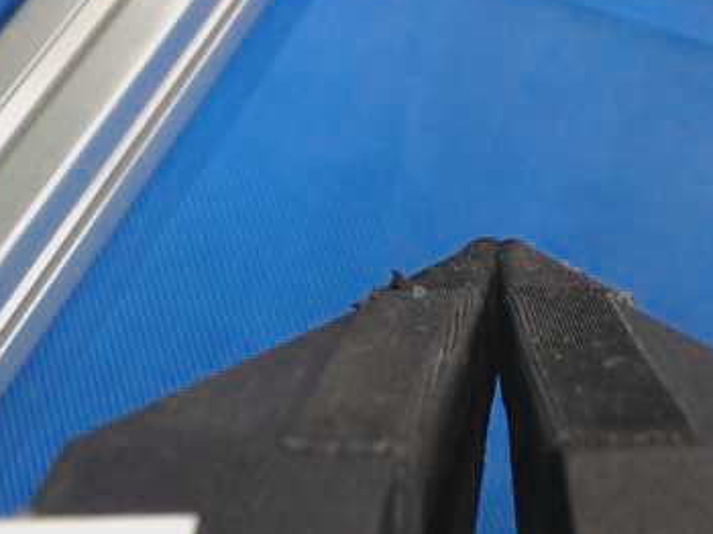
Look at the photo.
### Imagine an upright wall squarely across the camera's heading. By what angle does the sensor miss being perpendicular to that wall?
about 33°

